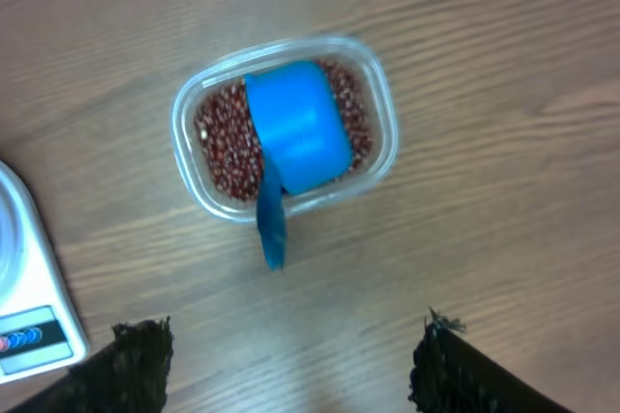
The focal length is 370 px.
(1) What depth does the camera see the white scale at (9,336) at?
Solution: 32.4cm
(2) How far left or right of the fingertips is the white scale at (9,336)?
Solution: 25.5cm left
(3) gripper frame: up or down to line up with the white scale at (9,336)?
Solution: down
